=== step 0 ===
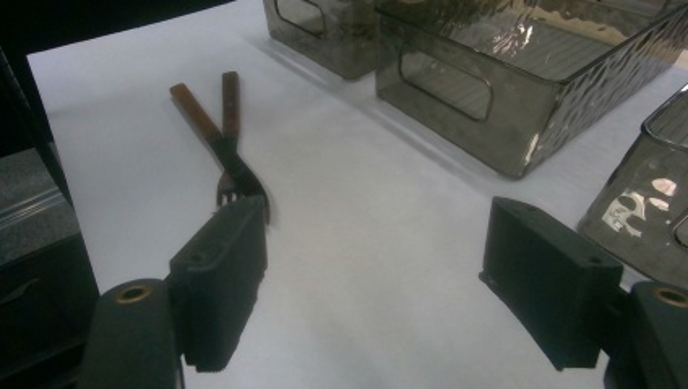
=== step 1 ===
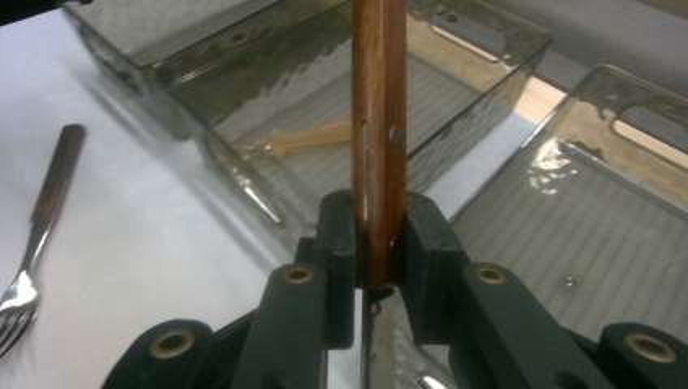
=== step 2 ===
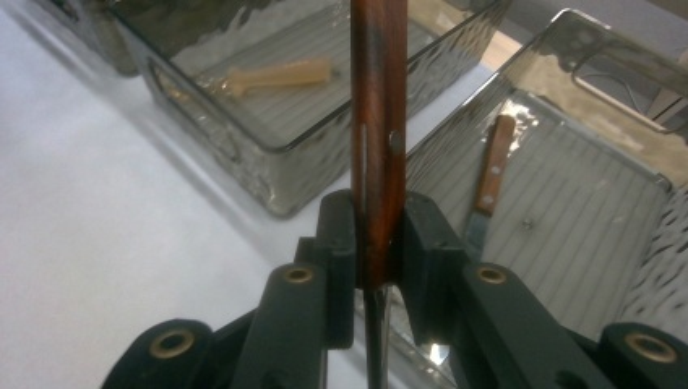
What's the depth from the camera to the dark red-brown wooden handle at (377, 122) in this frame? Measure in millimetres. Looks like 82 millimeters.
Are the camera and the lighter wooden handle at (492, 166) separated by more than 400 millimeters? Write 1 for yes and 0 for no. 0
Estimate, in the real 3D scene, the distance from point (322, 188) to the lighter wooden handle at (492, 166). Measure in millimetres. It's about 128 millimeters.
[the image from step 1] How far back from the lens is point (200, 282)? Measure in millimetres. It's roughly 236 millimeters from the lens.
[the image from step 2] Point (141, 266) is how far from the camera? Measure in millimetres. It's about 205 millimeters away.
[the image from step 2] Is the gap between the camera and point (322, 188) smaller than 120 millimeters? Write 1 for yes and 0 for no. 0
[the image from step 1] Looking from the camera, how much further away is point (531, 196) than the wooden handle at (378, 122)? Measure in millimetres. The gap is 198 millimeters.
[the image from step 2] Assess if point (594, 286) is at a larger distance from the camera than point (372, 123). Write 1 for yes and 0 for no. 1
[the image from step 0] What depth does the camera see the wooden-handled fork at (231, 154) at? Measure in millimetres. It's about 272 millimeters away.
